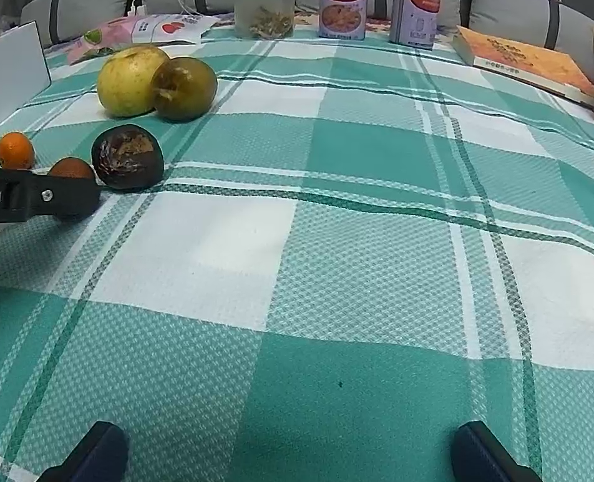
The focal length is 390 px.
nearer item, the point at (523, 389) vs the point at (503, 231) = The point at (523, 389).
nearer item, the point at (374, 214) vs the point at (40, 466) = The point at (40, 466).
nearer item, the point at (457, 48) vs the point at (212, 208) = The point at (212, 208).
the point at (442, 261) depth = 15.9 cm.
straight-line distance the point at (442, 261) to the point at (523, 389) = 6.5 cm.
